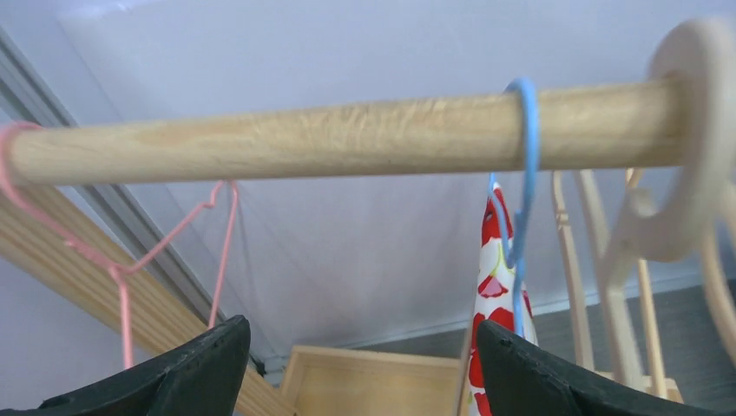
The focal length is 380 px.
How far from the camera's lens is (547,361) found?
84 millimetres

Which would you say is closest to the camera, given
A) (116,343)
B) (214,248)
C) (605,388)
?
(605,388)

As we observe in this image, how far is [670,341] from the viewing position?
1.828 feet

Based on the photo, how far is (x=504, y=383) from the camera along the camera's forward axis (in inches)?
3.70

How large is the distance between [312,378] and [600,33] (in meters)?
0.618

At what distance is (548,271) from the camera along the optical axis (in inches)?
24.20

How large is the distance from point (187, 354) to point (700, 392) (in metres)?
0.692

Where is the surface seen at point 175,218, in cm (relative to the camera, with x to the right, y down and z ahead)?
(-26.3, 1.1, 51.2)

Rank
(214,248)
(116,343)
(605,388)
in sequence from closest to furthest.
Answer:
(605,388) → (116,343) → (214,248)

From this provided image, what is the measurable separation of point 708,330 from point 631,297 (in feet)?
0.333

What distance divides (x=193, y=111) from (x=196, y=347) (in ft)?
1.330

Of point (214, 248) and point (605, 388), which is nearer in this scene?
point (605, 388)

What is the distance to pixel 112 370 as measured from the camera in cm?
37.7

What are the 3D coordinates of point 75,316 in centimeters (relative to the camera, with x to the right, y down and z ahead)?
(-27.2, 9.9, 34.5)

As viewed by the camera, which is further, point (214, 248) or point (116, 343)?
point (214, 248)

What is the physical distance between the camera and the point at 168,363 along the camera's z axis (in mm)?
79

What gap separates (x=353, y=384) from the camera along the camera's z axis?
59.5cm

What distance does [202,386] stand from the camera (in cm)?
8.6

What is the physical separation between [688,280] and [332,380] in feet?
1.982

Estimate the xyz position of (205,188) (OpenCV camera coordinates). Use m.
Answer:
(-0.212, -0.029, 0.488)

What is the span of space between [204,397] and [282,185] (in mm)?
424

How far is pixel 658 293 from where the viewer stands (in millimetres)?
603
